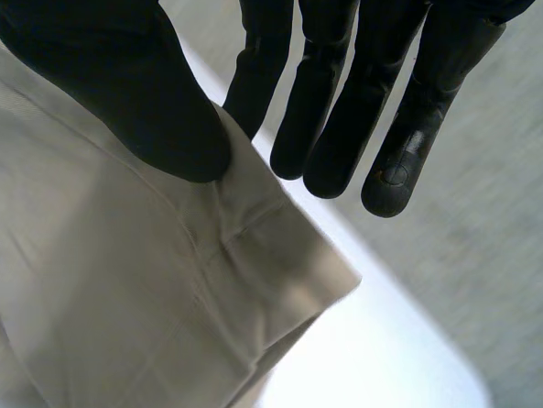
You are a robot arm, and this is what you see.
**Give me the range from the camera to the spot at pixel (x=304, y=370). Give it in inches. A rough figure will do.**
15 in from the camera.

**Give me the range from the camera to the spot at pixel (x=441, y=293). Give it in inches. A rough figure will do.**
28 in from the camera.

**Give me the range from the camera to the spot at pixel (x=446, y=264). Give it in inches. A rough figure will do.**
27 in from the camera.

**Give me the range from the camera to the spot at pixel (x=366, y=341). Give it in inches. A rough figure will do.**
20 in from the camera.

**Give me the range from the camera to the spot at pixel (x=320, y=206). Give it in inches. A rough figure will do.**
29 in from the camera.

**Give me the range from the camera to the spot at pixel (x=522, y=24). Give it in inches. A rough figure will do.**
23 in from the camera.

